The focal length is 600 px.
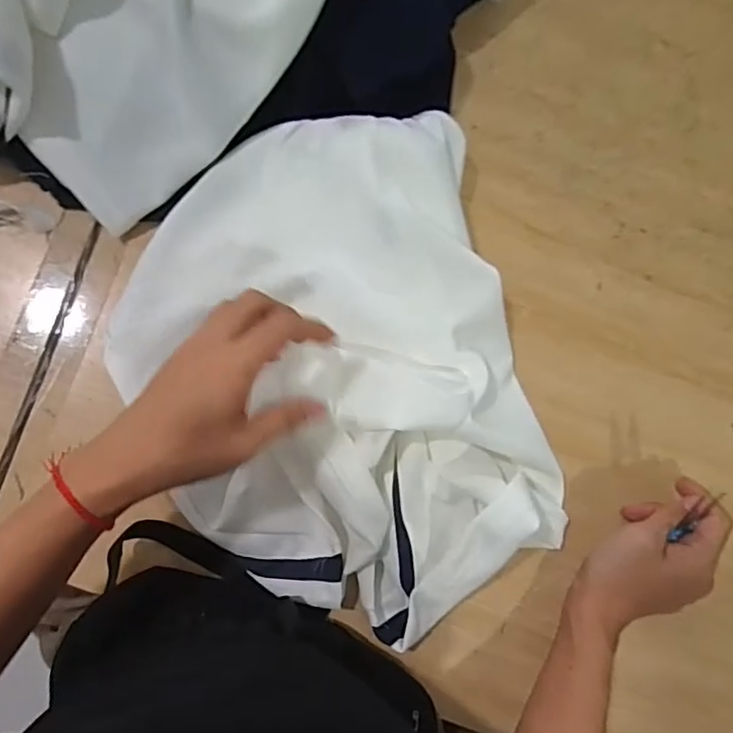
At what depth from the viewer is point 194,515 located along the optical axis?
0.484 metres

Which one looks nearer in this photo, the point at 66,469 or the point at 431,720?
the point at 66,469

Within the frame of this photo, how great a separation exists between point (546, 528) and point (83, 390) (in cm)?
41.7

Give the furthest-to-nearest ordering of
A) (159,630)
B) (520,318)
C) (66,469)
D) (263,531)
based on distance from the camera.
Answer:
(520,318)
(263,531)
(159,630)
(66,469)

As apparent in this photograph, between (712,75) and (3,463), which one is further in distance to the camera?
(712,75)

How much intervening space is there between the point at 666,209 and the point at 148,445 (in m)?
0.501

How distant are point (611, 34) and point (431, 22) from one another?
0.622ft

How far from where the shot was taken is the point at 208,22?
0.426 m

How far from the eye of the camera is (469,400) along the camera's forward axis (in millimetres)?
478

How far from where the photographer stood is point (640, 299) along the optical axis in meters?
0.576

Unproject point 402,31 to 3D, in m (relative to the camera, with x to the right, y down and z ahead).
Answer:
(0.025, -0.254, 0.499)

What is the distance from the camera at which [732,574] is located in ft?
1.922

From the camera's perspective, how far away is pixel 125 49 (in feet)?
1.472

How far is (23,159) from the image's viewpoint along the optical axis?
1.568 ft

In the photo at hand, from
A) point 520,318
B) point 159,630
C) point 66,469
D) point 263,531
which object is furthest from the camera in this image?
point 520,318

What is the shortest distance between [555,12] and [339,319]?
1.129 ft

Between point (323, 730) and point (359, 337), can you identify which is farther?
point (359, 337)

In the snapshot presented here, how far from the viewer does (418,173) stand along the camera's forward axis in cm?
48.5

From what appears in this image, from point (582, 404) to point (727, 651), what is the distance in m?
0.278

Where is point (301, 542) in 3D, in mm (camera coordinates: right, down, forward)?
(-56, 150, 496)

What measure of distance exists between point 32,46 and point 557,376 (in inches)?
19.24

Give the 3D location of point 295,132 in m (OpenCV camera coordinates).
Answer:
(-0.056, -0.177, 0.483)

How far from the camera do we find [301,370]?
480mm
